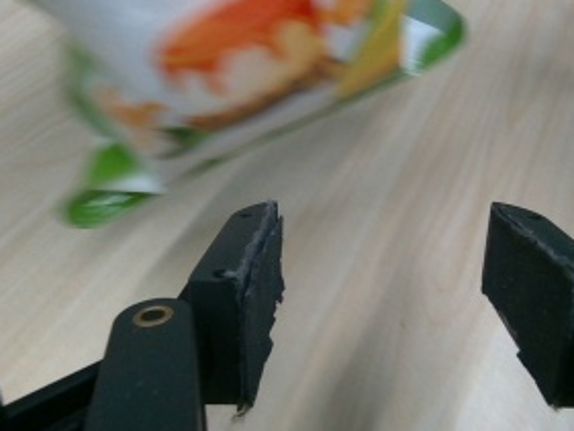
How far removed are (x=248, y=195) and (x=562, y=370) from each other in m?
0.14

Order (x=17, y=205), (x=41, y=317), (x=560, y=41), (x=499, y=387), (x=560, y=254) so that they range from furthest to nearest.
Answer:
1. (x=560, y=41)
2. (x=17, y=205)
3. (x=41, y=317)
4. (x=499, y=387)
5. (x=560, y=254)

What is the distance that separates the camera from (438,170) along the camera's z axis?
0.19 metres

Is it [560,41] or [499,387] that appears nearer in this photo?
[499,387]

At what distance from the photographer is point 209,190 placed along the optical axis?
7.54 inches

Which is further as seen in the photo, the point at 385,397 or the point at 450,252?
the point at 450,252

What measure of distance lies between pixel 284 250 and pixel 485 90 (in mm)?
140

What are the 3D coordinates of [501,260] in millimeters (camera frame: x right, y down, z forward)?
(46, 10, 91)

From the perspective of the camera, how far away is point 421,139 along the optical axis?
0.668 ft

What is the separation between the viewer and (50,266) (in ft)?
0.57

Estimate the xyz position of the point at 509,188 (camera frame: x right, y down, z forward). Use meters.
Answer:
(0.098, -0.012, 0.185)

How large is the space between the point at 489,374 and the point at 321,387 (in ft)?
0.18

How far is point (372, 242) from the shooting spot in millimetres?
173

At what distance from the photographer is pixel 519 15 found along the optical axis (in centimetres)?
26.2

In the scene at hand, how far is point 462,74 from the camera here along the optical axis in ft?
0.75

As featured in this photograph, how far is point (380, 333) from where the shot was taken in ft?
0.50

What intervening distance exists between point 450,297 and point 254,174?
9.6cm

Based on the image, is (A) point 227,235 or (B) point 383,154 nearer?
(A) point 227,235

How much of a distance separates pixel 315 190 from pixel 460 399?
0.318ft

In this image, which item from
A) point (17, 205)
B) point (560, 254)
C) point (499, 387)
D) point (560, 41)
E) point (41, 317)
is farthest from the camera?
point (560, 41)

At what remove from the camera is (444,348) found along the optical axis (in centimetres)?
14.8

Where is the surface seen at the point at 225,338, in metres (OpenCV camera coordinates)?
(-0.010, 0.020, 0.075)
